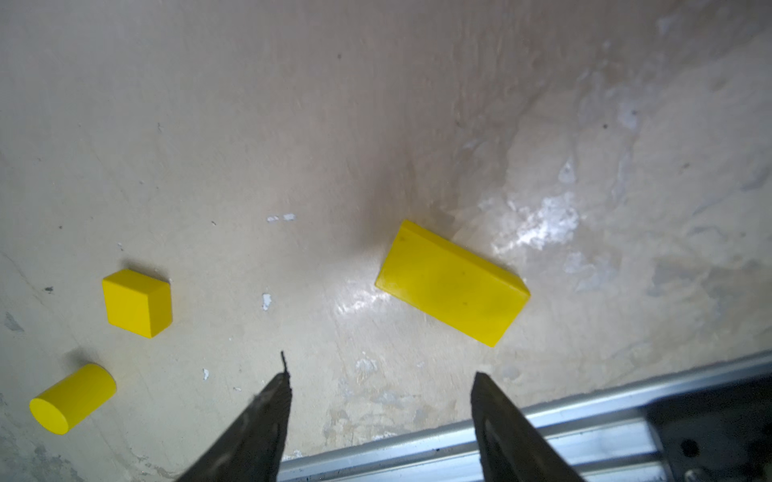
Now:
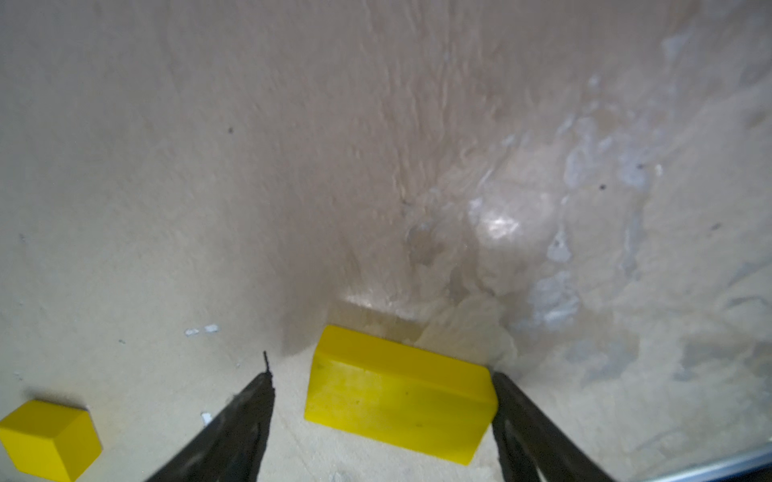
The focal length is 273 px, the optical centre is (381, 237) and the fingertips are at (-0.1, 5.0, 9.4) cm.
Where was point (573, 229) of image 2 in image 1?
[580, 158]
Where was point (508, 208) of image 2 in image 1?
[534, 136]
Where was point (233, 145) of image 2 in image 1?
[339, 68]
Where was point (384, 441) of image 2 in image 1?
[432, 315]
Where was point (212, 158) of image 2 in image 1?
[321, 76]
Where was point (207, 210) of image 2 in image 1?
[308, 117]
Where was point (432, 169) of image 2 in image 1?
[482, 100]
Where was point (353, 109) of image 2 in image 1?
[432, 49]
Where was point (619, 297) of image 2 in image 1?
[609, 218]
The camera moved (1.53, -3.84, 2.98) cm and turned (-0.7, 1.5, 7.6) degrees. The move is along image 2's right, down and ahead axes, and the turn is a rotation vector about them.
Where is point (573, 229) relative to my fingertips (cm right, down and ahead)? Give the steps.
Match in image 1: (580, 158)
Lens distortion: small
Without the rotation = (580, 158) rotated by (0.7, -1.5, -7.6) degrees = (558, 131)
Parallax in y = 131 − 229 = -98 px
Pixels from centre = 131 − 237 = -106 px
Depth = (focal length × move down − pixels from centre × move ahead) / parallax = (273 × (-3.84) − (-106) × 2.98) / (-98) = (-1048.32 − (-315.88)) / (-98) = -732.44 / (-98) = 7.5 cm
Right of the camera = (x − centre x) × depth / focal length = (573 − 381) × 7.5 / 273 = 5.3 cm
Down from the camera = (y − centre y) × depth / focal length = (229 − 237) × 7.5 / 273 = -0.2 cm
Offset = (right, down, depth) − fingertips = (5.3, -0.2, 7.5) − (-0.1, 5.0, 9.4) = (5.4, -5.2, -1.9) cm
Between the fingers? no
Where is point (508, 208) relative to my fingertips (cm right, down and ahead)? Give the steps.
Match in image 1: (534, 136)
Lens distortion: small
Without the rotation = (534, 136) rotated by (0.7, -1.5, -7.6) degrees = (511, 115)
Parallax in y = 115 − 208 = -93 px
Pixels from centre = 115 − 237 = -122 px
Depth = (focal length × move down − pixels from centre × move ahead) / parallax = (273 × (-3.84) − (-122) × 2.98) / (-93) = (-1048.32 − (-363.56)) / (-93) = -684.76 / (-93) = 7.4 cm
Right of the camera = (x − centre x) × depth / focal length = (508 − 381) × 7.4 / 273 = 3.4 cm
Down from the camera = (y − centre y) × depth / focal length = (208 − 237) × 7.4 / 273 = -0.8 cm
Offset = (right, down, depth) − fingertips = (3.4, -0.8, 7.4) − (-0.1, 5.0, 9.4) = (3.5, -5.8, -2.0) cm
Between the fingers? no
